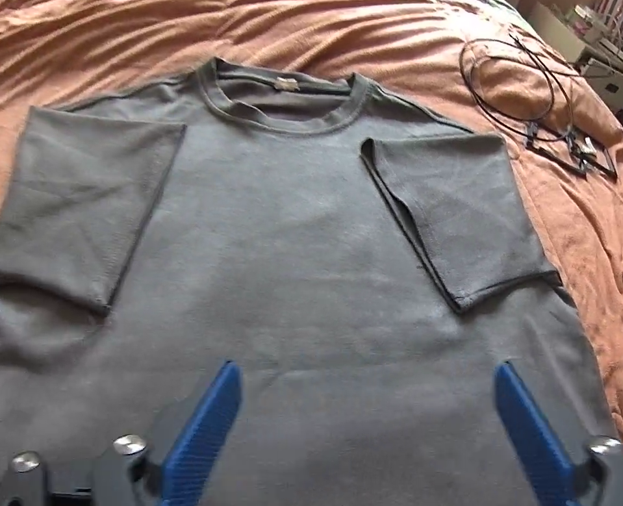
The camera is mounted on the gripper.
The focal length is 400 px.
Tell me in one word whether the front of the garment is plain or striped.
Plain
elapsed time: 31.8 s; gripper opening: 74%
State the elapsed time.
The elapsed time is 31.8 s.
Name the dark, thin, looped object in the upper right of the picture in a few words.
A coiled black cable
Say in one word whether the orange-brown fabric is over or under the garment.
Under
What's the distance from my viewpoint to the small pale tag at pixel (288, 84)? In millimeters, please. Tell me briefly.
About 430 mm.
